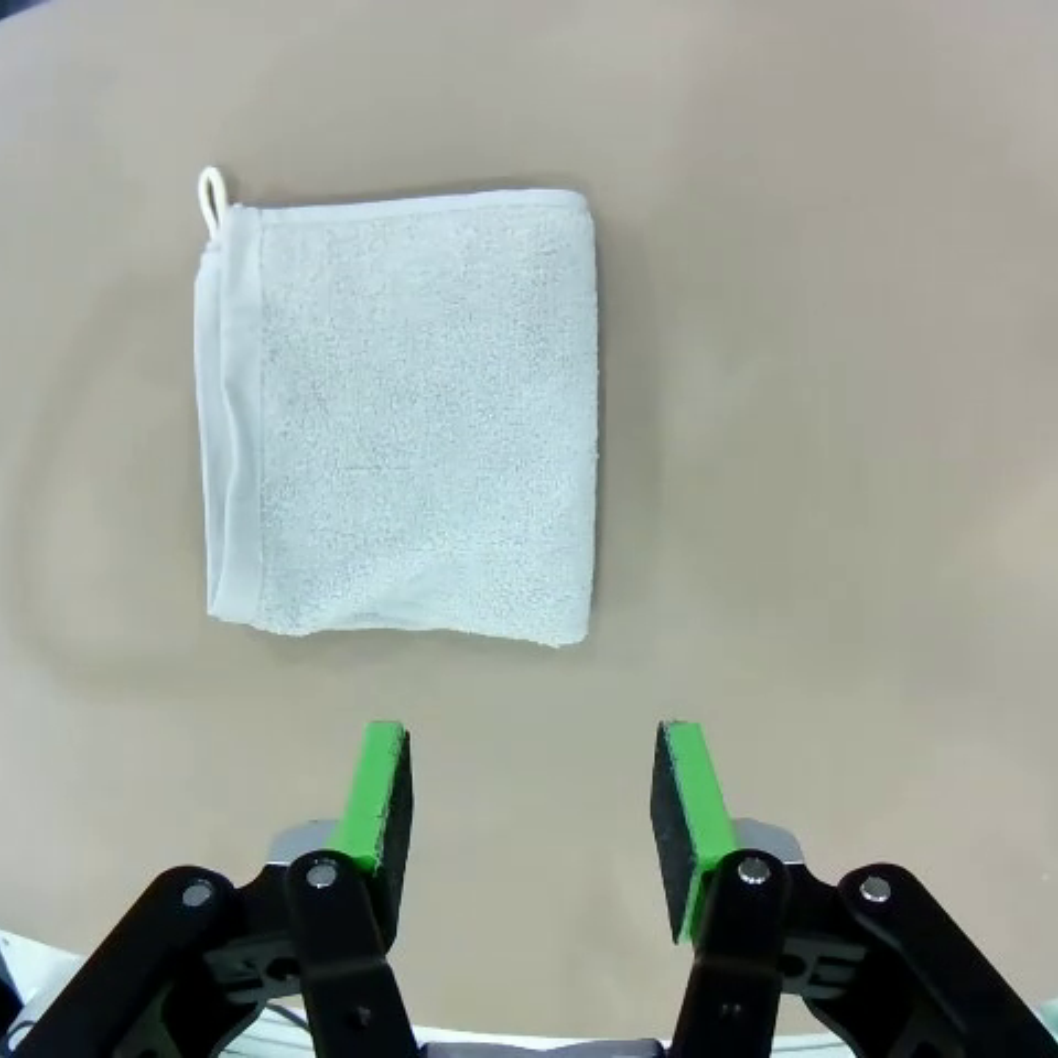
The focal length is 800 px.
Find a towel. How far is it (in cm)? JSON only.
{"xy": [402, 408], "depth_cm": 33.7}
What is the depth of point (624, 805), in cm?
36.7
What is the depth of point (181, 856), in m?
0.41
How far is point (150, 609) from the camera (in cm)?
37.7
